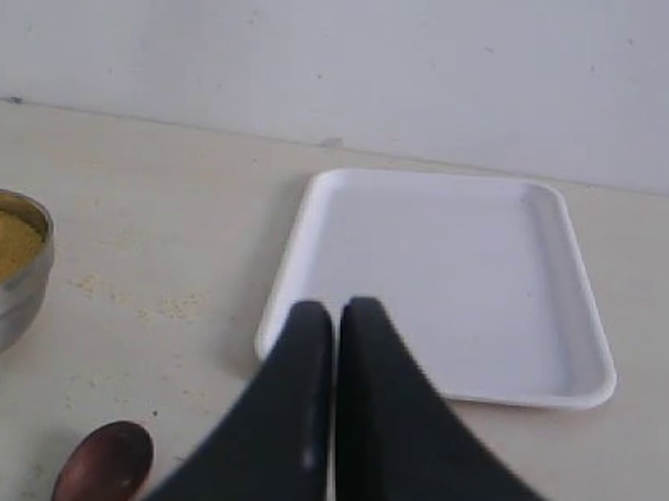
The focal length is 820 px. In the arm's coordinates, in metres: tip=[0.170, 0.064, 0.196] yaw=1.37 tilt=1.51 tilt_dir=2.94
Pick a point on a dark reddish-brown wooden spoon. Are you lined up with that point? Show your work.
Dark reddish-brown wooden spoon: pixel (104, 473)
Where the gripper would land if lowered straight down: below the image
Gap right in the image: about -0.103 m
Gap up in the image: about 0.187 m
Image right, in the arm's axes = (cos(yaw), sin(yaw)) = (cos(1.37), sin(1.37)) = (0.199, 0.980)
Image up, in the arm's axes = (-sin(yaw), cos(yaw)) = (-0.980, 0.199)
Move = gap right * image right + gap up * image up = -0.103 * (0.199, 0.980) + 0.187 * (-0.980, 0.199) = (-0.204, -0.064) m
New position = tip + move = (0.170, 0.064) + (-0.204, -0.064) = (-0.034, 0.000) m
Distance to move = sqrt((-0.204)^2 + (-0.064)^2) = 0.214 m
Lined up (within 0.02 m)? 0.214 >= 0.02, so no
